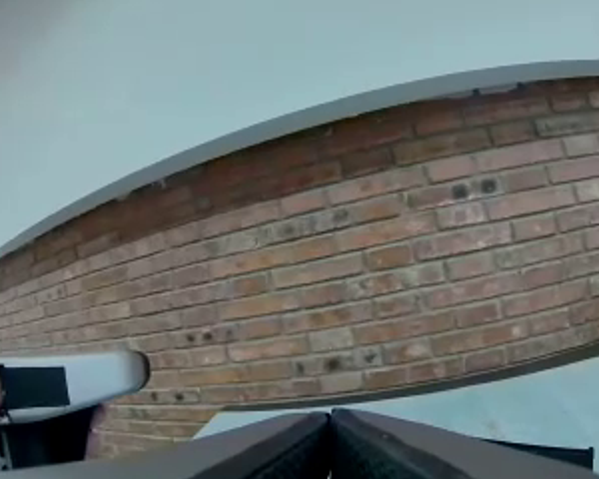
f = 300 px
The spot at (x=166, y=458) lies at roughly 3 in from the camera.
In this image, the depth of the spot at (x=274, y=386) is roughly 29 in.
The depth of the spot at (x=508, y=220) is 24 in.
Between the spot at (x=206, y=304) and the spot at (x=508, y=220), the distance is 31 in.
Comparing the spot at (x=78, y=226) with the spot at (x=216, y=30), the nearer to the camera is the spot at (x=216, y=30).
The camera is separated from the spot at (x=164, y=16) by 28 in.
